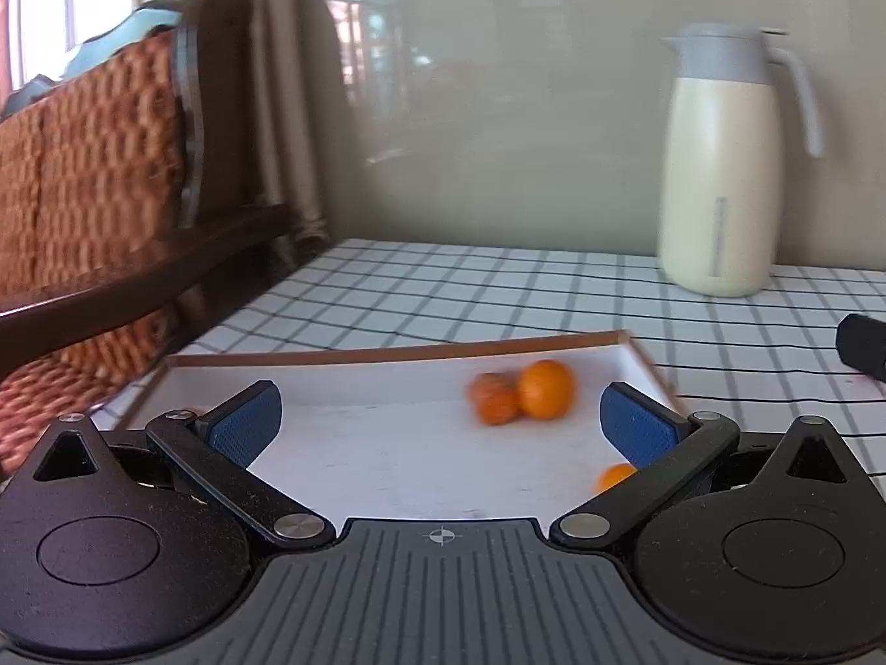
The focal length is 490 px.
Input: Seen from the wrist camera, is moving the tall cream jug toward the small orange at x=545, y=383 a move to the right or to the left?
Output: left
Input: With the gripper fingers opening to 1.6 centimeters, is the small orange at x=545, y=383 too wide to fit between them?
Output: yes
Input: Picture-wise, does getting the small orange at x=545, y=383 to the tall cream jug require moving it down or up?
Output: up
